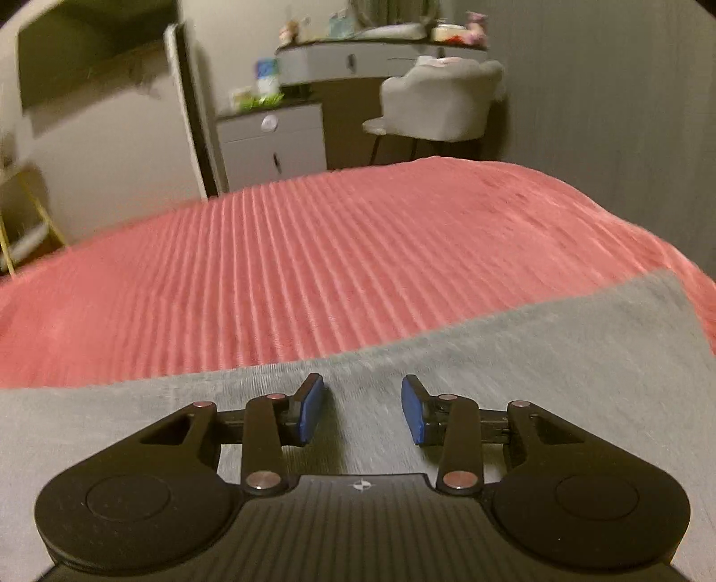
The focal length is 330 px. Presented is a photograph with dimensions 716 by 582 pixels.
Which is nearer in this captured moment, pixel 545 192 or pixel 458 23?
pixel 545 192

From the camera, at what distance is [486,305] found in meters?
0.19

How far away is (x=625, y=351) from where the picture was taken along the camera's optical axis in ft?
0.46

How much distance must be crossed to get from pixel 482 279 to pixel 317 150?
125.2 cm

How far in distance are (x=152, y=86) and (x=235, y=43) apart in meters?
0.47

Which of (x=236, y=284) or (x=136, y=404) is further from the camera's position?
(x=236, y=284)

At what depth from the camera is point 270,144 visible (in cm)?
120.2

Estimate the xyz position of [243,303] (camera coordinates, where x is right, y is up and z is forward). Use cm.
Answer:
(-7.5, 0.0, 20.8)

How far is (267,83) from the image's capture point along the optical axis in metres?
1.29

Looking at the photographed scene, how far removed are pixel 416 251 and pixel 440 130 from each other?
1.13 metres

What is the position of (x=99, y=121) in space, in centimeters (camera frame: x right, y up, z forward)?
(-135.9, 94.4, 116.6)

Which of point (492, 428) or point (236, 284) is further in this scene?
point (236, 284)

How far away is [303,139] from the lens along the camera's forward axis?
1.23 metres

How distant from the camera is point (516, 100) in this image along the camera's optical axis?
1.10 metres

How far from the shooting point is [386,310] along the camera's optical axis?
0.19 meters

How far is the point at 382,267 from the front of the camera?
22.3 cm

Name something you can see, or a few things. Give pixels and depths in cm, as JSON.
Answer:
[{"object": "cabinet", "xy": [273, 143], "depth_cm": 120.3}, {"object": "grey pants", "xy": [560, 358], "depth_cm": 14.8}, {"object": "red ribbed bedspread", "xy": [336, 251], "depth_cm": 24.5}, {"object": "chair", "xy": [441, 101], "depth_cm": 106.0}]

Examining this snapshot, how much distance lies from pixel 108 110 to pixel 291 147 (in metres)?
1.09
